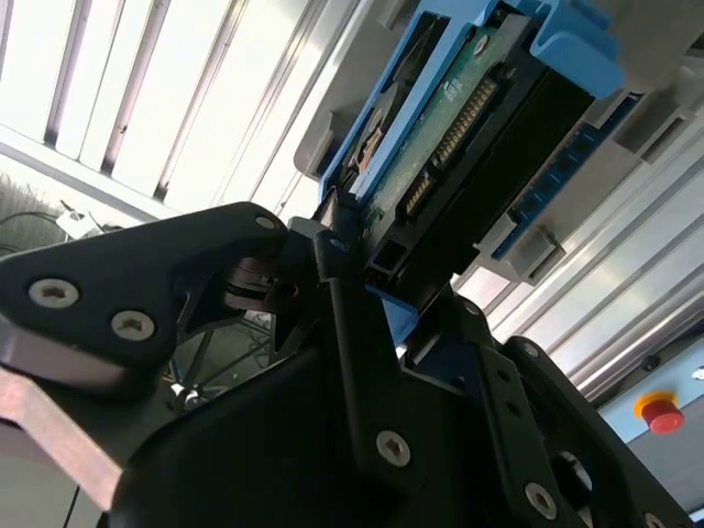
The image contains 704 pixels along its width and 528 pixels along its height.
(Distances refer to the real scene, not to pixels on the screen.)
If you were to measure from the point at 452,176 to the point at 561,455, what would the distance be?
0.070 m

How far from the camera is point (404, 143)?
136mm

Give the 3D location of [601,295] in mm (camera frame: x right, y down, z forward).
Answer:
(214, 28, 369)

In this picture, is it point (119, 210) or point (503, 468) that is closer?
point (503, 468)

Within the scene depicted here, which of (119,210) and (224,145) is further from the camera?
(119,210)

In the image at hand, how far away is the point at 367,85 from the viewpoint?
0.273m

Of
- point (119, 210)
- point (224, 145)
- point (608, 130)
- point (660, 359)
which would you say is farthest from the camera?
point (660, 359)

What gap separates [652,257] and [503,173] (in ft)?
1.053

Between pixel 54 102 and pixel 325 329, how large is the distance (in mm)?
307

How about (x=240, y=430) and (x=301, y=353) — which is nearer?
(x=240, y=430)

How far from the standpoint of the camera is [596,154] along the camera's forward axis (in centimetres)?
29.5

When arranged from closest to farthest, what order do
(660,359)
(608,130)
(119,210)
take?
(608,130) → (119,210) → (660,359)

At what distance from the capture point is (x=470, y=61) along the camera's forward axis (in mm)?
112

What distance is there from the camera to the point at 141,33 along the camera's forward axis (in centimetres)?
26.9

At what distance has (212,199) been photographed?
1.080 ft

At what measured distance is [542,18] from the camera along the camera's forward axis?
0.311 feet

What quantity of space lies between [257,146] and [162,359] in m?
0.261

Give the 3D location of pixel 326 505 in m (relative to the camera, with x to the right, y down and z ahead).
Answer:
(-0.003, 0.034, 0.060)

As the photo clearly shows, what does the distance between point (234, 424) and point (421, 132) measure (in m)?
0.094

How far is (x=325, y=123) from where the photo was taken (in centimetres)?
28.5

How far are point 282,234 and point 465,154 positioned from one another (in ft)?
0.160

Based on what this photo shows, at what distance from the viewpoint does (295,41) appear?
27.0 centimetres

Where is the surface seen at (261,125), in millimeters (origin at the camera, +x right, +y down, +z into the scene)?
(-61, -93, 299)
